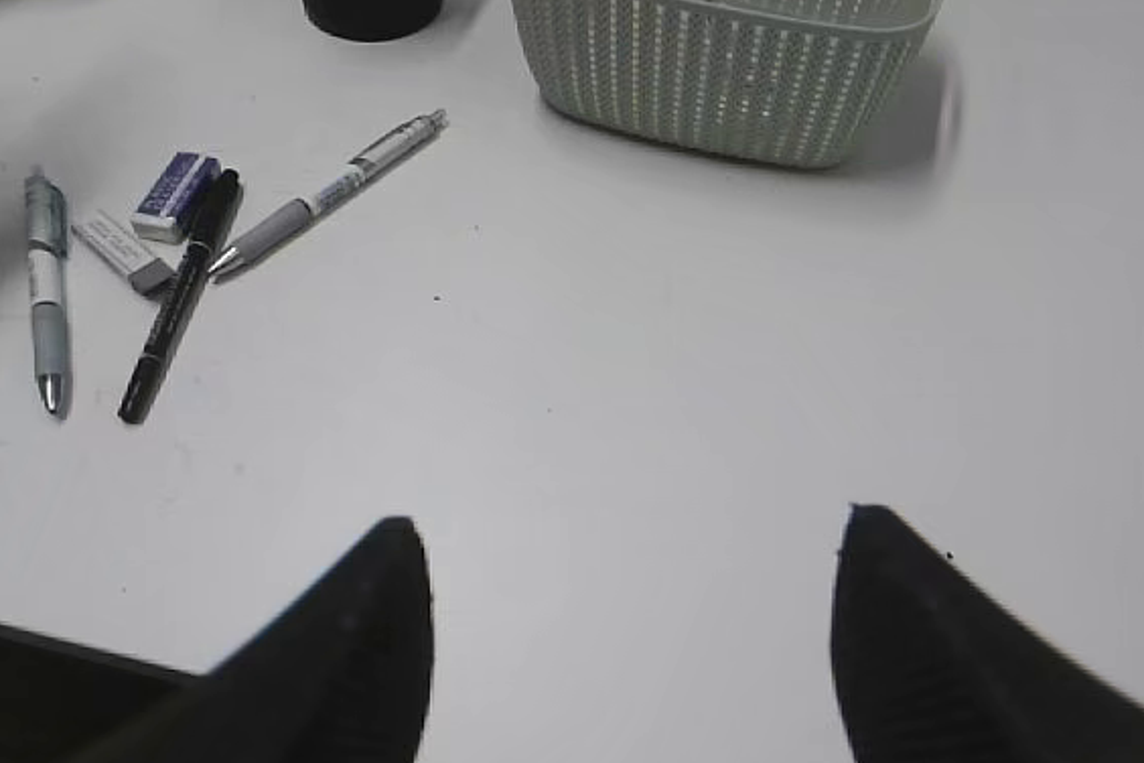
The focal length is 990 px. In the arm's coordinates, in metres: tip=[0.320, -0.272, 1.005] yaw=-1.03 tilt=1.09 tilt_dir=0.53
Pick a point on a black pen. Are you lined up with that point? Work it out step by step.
Black pen: at (224, 195)
Spot straight below the gripper: below the picture
Gap right in the picture: about -0.178 m
Gap up in the picture: about 0.296 m
Picture right, in the arm's axes = (cos(yaw), sin(yaw)) = (cos(-1.03), sin(-1.03)) = (0.515, -0.857)
Picture up, in the arm's axes = (-sin(yaw), cos(yaw)) = (0.857, 0.515)
Move = gap right * picture right + gap up * picture up = -0.178 * (0.515, -0.857) + 0.296 * (0.857, 0.515) = (0.162, 0.305) m
Target = tip + move = (0.320, -0.272) + (0.162, 0.305) = (0.482, 0.033) m
Distance to move = sqrt(0.162^2 + 0.305^2) = 0.345 m
Lined up (within 0.02 m)? 0.345 >= 0.02, so no
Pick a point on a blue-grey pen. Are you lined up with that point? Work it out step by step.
Blue-grey pen: at (47, 212)
Spot straight below the gripper: below the picture
Gap right in the picture: about -0.252 m
Gap up in the picture: about 0.284 m
Picture right, in the arm's axes = (cos(yaw), sin(yaw)) = (cos(-1.03), sin(-1.03)) = (0.515, -0.857)
Picture up, in the arm's axes = (-sin(yaw), cos(yaw)) = (0.857, 0.515)
Move = gap right * picture right + gap up * picture up = -0.252 * (0.515, -0.857) + 0.284 * (0.857, 0.515) = (0.114, 0.362) m
Target = tip + move = (0.320, -0.272) + (0.114, 0.362) = (0.434, 0.090) m
Distance to move = sqrt(0.114^2 + 0.362^2) = 0.380 m
Lined up (within 0.02 m)? 0.380 >= 0.02, so no
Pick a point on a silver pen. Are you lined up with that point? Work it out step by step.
Silver pen: at (422, 130)
Spot straight below the gripper: below the picture
Gap right in the picture: about -0.096 m
Gap up in the picture: about 0.347 m
Picture right, in the arm's axes = (cos(yaw), sin(yaw)) = (cos(-1.03), sin(-1.03)) = (0.515, -0.857)
Picture up, in the arm's axes = (-sin(yaw), cos(yaw)) = (0.857, 0.515)
Move = gap right * picture right + gap up * picture up = -0.096 * (0.515, -0.857) + 0.347 * (0.857, 0.515) = (0.248, 0.261) m
Target = tip + move = (0.320, -0.272) + (0.248, 0.261) = (0.568, -0.011) m
Distance to move = sqrt(0.248^2 + 0.261^2) = 0.360 m
Lined up (within 0.02 m)? 0.360 >= 0.02, so no
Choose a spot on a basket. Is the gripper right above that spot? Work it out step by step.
Basket: at (755, 45)
Spot straight below the gripper: below the picture
Gap right in the picture: about 0.059 m
Gap up in the picture: about 0.326 m
Picture right, in the arm's axes = (cos(yaw), sin(yaw)) = (cos(-1.03), sin(-1.03)) = (0.515, -0.857)
Picture up, in the arm's axes = (-sin(yaw), cos(yaw)) = (0.857, 0.515)
Move = gap right * picture right + gap up * picture up = 0.059 * (0.515, -0.857) + 0.326 * (0.857, 0.515) = (0.310, 0.117) m
Target = tip + move = (0.320, -0.272) + (0.310, 0.117) = (0.630, -0.155) m
Distance to move = sqrt(0.310^2 + 0.117^2) = 0.331 m
Lined up (within 0.02 m)? 0.331 >= 0.02, so no
